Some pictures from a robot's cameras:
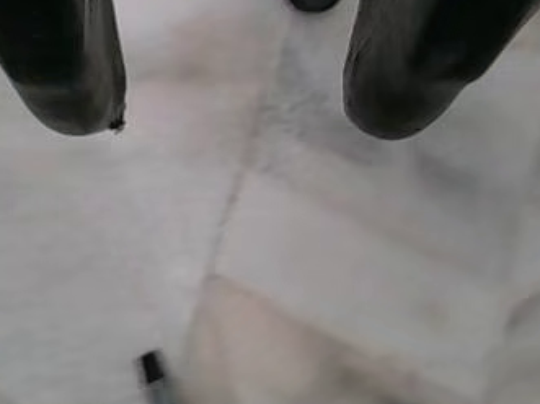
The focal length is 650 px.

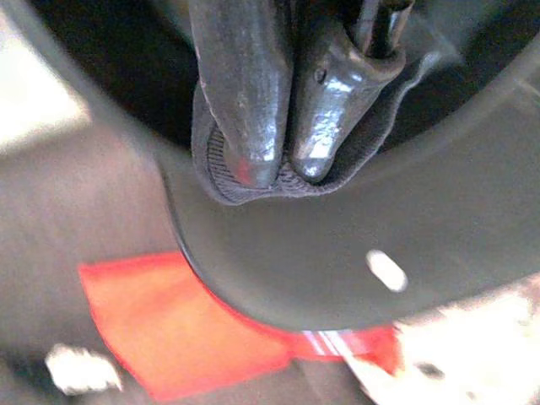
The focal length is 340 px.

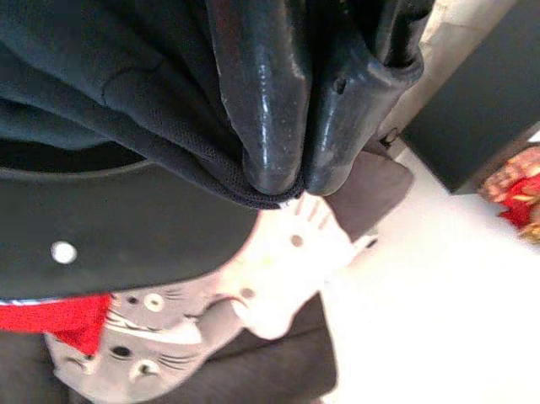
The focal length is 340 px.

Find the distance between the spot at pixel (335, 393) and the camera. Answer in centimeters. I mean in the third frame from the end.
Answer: Around 65cm.
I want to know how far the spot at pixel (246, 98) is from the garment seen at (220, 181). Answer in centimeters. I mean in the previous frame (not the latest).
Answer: roughly 3cm
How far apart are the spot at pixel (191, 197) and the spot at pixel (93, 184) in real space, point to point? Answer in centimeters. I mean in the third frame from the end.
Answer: roughly 9cm
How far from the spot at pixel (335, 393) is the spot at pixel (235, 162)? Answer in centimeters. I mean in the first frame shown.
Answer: Approximately 25cm.
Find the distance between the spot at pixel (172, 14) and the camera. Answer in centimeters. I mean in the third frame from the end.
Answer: The spot at pixel (172, 14) sits about 60cm away.
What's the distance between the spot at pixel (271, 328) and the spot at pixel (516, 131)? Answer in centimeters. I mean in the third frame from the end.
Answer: Around 30cm, point to point.
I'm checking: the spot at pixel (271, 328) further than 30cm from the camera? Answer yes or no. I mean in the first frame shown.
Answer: yes
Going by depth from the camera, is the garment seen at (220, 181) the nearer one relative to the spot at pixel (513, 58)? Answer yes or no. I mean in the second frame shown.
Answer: yes
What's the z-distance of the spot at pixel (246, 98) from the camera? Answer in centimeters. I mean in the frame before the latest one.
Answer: 6cm.
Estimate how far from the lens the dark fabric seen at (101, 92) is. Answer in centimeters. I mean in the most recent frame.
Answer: The camera is 10cm from the dark fabric seen at (101, 92).
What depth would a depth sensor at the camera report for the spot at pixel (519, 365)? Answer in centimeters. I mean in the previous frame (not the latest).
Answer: 55cm from the camera.
